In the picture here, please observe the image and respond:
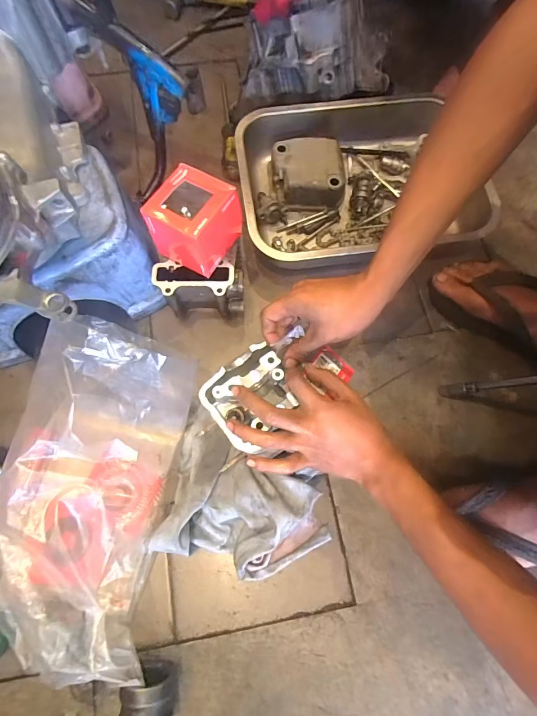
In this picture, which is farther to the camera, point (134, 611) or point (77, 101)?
point (77, 101)

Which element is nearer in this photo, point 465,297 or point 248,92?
point 465,297

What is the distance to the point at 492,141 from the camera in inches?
11.08

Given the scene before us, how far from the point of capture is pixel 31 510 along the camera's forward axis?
330 millimetres

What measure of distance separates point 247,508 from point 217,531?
0.05m

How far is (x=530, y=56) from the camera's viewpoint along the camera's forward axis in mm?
244

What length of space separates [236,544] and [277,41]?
69.3 cm

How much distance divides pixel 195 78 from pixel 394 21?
57.2 centimetres

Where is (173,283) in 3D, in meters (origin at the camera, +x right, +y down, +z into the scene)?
(-0.115, -0.090, 0.437)

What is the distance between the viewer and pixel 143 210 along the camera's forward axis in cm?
38.0

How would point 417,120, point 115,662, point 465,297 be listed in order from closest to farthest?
point 115,662, point 465,297, point 417,120

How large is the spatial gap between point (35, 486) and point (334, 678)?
14.50 inches

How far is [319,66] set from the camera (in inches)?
20.60

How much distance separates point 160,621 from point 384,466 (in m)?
0.30

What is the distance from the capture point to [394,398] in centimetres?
48.1

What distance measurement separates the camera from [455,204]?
31.1 cm

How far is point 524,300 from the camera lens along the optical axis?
45.9cm

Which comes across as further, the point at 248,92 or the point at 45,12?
the point at 248,92

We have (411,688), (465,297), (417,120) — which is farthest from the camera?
(417,120)

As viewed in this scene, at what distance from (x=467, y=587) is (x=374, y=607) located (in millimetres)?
159

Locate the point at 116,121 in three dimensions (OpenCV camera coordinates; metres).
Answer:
(-0.277, -0.433, 0.660)

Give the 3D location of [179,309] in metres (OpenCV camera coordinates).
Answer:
(-0.118, -0.065, 0.478)

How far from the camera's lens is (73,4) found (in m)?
0.44
